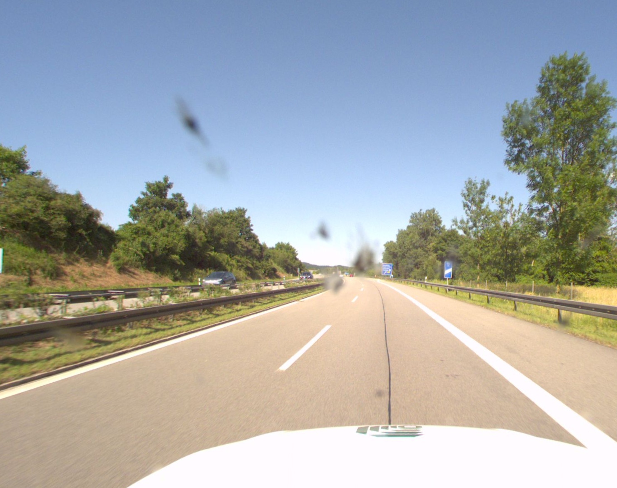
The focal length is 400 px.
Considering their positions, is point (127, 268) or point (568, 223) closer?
point (568, 223)

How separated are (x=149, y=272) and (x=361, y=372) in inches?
1720

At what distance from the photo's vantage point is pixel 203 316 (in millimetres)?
14407

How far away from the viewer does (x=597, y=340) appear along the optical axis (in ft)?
24.9

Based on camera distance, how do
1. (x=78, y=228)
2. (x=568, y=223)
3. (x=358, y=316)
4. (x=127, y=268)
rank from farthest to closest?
(x=127, y=268), (x=78, y=228), (x=568, y=223), (x=358, y=316)

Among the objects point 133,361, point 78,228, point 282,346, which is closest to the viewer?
point 133,361

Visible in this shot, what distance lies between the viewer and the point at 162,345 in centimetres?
1013

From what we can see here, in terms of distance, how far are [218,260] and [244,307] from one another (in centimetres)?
4905

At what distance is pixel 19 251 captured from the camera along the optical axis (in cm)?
3249

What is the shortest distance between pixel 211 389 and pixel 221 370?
116 cm

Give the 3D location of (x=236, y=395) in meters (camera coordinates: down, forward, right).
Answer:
(1.95, 5.39, -0.88)

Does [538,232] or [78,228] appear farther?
[78,228]

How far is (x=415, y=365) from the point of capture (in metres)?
6.36

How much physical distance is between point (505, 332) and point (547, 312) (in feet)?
21.4

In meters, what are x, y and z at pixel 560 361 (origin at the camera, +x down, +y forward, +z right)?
(1.90, 5.88, 4.14)

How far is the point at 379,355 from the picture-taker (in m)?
7.41

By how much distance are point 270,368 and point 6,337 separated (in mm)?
4234

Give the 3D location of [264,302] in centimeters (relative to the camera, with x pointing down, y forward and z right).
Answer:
(301, 2132, -205)

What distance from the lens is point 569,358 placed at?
19.9ft

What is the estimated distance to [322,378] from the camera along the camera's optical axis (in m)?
5.95

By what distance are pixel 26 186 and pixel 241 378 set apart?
38774mm

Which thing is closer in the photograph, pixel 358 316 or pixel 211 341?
pixel 211 341

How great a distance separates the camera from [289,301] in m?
24.6
